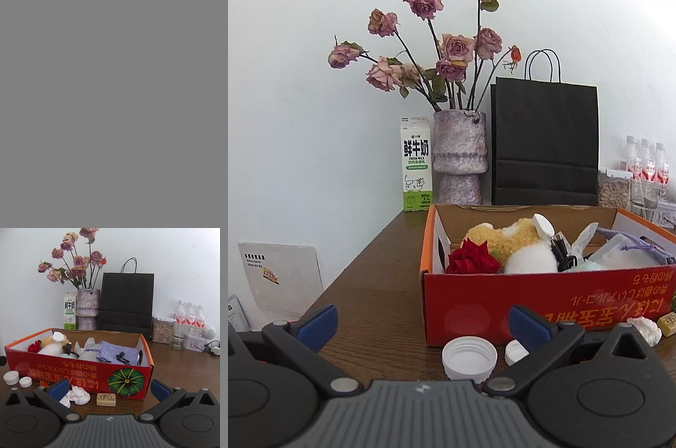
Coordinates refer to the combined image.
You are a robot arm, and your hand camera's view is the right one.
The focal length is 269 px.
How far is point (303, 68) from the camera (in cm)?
66.5
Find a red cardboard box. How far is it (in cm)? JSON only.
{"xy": [563, 305], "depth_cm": 18.7}
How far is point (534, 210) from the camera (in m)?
0.387
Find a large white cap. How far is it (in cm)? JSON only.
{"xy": [469, 358], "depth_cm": 18.0}
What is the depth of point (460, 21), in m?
0.546
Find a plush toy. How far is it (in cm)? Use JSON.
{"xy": [516, 241], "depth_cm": 26.0}
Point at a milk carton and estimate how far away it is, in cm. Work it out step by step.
Position in the image: (417, 165)
Endpoints: (402, 165), (431, 163)
Apparent span = sqrt((431 - 402)**2 + (165 - 163)**2) = 29 px
Physical span ~ 6.9 cm
Depth = focal length * physical span / apparent span = 269 * 6.9 / 29 = 64.0 cm
